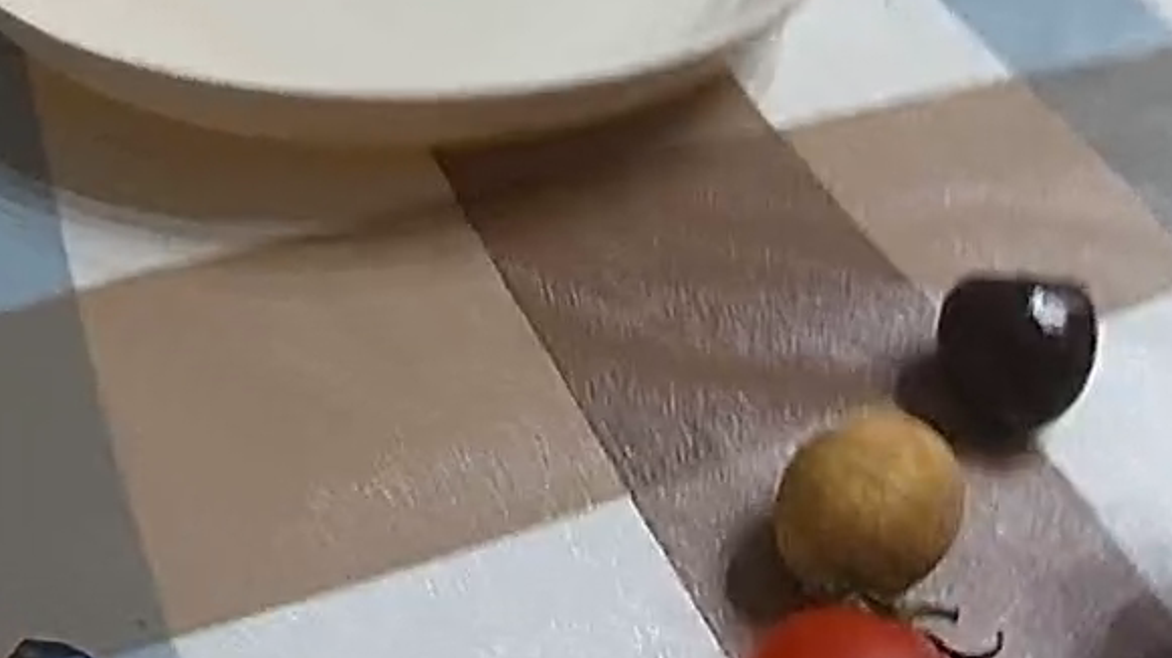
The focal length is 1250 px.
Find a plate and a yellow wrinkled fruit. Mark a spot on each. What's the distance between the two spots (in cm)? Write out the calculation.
Plate: pixel (285, 9), depth ≈ 23.5 cm
Yellow wrinkled fruit: pixel (868, 509), depth ≈ 15.2 cm
Gap across the image ≈ 12.8 cm
Depth gap = 23.5 − 15.2 = 8.3 cm
Straight-line distance = √(gap across the image² + depth gap²) = √(12.8² + 8.3²) = 15.3 cm
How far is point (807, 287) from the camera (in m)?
0.21
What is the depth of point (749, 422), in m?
0.18
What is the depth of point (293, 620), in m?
0.15
